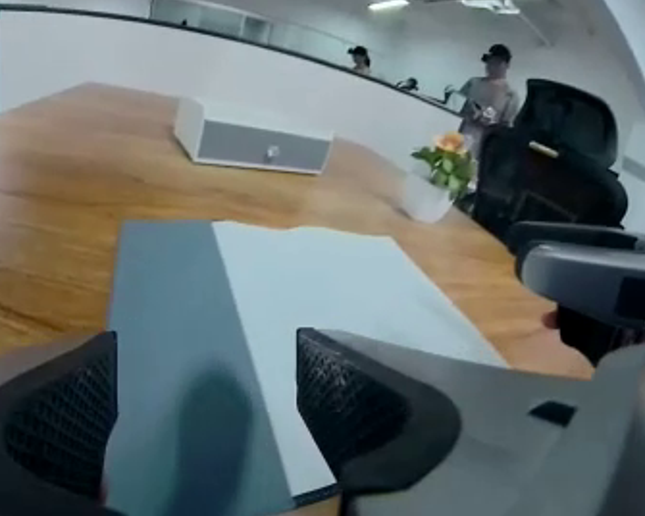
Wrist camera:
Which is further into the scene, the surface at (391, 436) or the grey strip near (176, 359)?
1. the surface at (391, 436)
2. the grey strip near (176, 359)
2
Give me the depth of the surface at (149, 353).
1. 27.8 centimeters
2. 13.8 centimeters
2
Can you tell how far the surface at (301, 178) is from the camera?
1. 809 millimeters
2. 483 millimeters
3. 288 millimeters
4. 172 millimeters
2
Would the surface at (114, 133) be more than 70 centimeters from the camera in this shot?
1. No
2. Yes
1
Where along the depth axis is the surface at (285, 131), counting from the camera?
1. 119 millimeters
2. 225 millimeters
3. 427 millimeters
3
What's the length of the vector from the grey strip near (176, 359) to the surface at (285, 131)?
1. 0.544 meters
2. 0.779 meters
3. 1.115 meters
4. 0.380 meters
4
